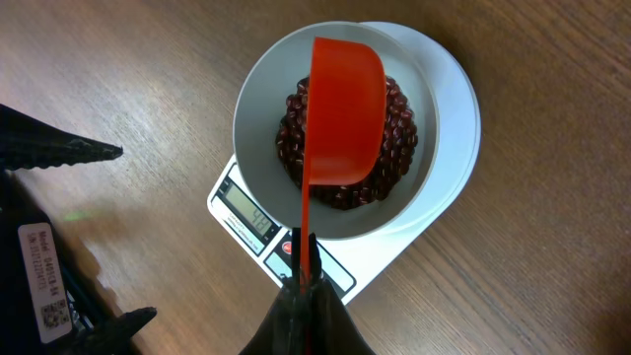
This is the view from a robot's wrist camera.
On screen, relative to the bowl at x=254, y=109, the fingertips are lower.
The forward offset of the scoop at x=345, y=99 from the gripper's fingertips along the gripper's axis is 0.7 in.
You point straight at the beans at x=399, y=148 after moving 2.1 in right and 0.2 in up.
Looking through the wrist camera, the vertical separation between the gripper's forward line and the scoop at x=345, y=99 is 2.1 in up.
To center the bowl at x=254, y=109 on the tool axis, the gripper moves 1.5 in left and 1.0 in up.
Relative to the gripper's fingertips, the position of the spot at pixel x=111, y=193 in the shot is higher.
